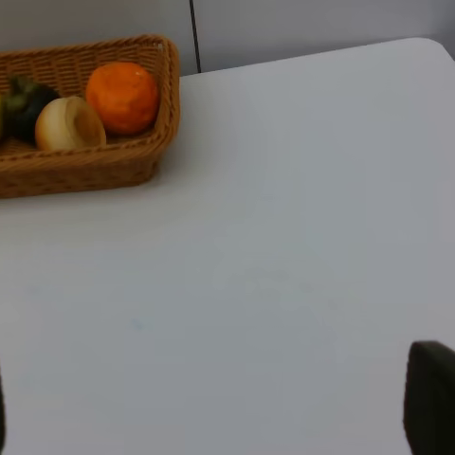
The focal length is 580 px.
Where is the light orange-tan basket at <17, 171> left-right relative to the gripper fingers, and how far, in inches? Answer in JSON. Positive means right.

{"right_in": -5.4}

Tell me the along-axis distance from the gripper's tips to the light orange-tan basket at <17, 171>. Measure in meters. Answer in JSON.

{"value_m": 0.383}

